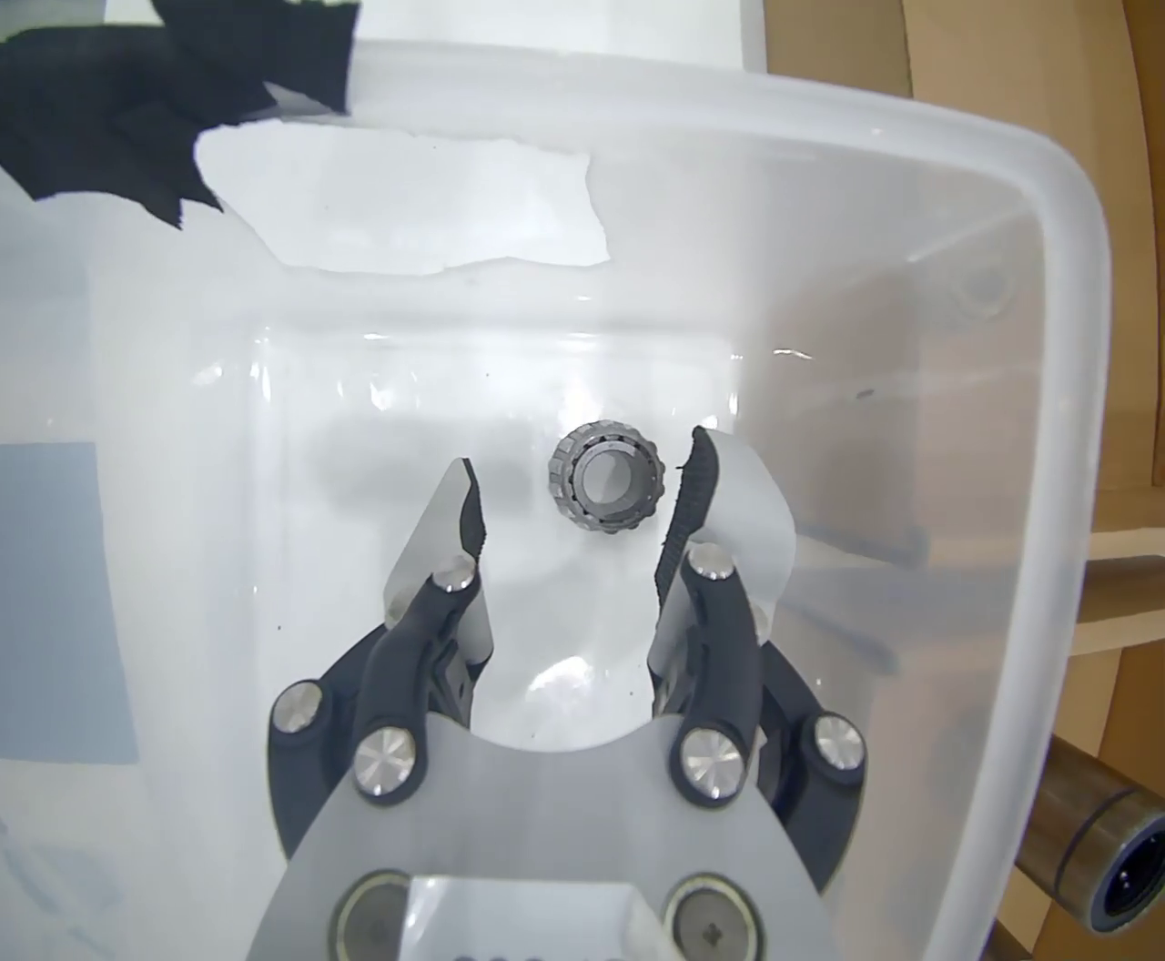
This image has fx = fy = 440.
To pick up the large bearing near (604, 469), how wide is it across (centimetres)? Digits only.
3.6

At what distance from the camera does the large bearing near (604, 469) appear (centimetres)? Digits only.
14.2

